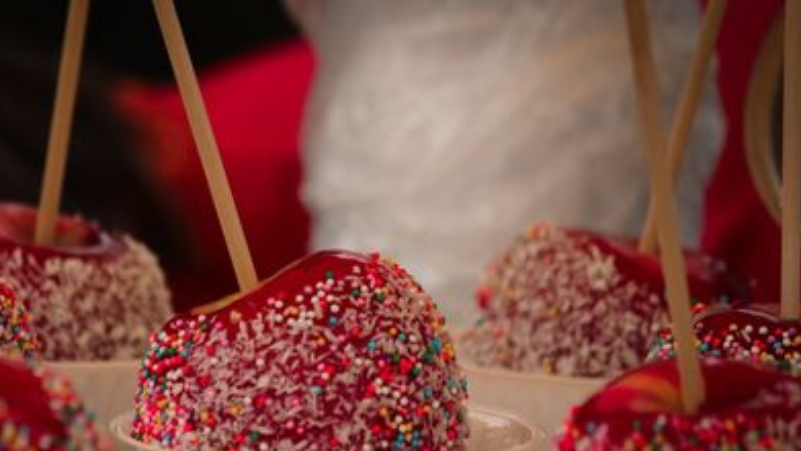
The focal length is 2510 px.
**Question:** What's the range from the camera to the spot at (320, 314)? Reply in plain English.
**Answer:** Depth: 0.602 metres.

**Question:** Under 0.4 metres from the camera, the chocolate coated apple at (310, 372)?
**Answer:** nope

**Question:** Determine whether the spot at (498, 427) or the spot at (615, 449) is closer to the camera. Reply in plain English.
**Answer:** Looks like the spot at (615, 449).

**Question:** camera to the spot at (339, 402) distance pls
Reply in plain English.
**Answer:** 0.594 metres, roughly.

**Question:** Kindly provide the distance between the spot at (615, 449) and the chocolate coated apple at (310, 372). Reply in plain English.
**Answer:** That's roughly 0.089 metres.

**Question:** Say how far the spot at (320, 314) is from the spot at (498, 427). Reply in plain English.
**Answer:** Close to 0.073 metres.

